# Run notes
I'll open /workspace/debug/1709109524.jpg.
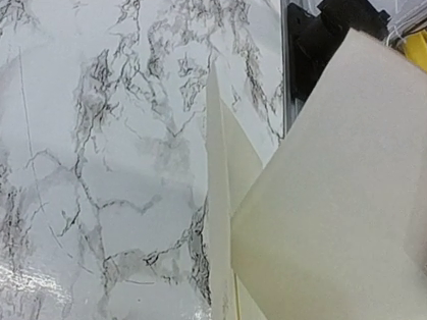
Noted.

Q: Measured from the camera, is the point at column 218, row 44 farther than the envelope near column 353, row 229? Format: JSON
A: {"answer": true}
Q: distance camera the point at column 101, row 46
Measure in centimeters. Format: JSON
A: {"answer_cm": 31.7}
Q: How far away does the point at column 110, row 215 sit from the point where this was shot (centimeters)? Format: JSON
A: {"answer_cm": 26.2}
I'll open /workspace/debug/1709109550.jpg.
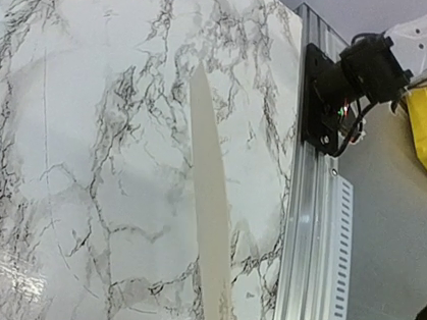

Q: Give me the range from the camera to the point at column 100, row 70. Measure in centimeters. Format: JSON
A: {"answer_cm": 29.4}
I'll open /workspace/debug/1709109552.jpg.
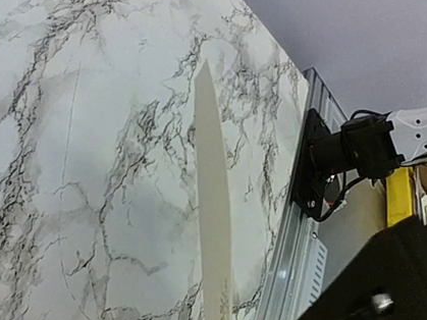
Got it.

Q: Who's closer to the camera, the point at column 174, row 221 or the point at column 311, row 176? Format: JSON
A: {"answer": "point at column 174, row 221"}
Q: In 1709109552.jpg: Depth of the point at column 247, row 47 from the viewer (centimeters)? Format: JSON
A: {"answer_cm": 48.4}
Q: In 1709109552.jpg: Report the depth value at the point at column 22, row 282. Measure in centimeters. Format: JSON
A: {"answer_cm": 19.9}
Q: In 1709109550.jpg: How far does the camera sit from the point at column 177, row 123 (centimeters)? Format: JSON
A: {"answer_cm": 32.6}
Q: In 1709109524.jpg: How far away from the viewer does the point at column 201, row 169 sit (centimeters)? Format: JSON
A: {"answer_cm": 31.7}
